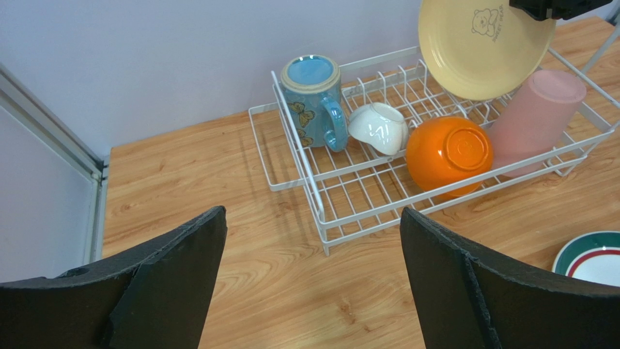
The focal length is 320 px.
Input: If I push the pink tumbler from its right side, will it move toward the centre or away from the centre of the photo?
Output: Toward the centre.
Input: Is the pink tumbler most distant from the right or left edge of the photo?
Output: Left.
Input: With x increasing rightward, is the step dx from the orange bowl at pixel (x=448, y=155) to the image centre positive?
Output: No.
